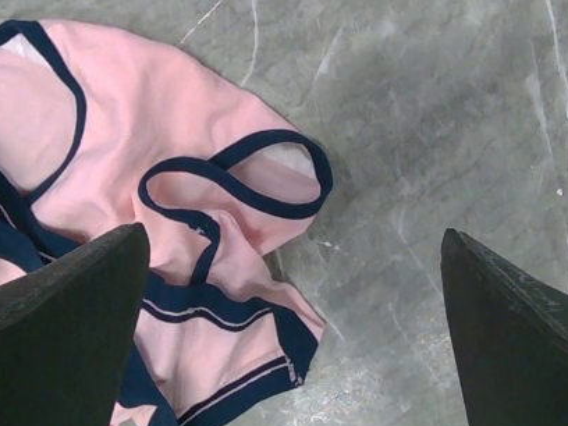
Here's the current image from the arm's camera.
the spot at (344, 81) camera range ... 0.253 meters
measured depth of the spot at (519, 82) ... 0.246 meters
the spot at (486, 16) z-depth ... 0.243 meters
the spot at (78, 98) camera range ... 0.253 meters
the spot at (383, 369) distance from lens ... 0.268 meters
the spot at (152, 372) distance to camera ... 0.247 meters
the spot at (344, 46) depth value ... 0.251 meters
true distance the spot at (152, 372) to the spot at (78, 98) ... 0.116 meters
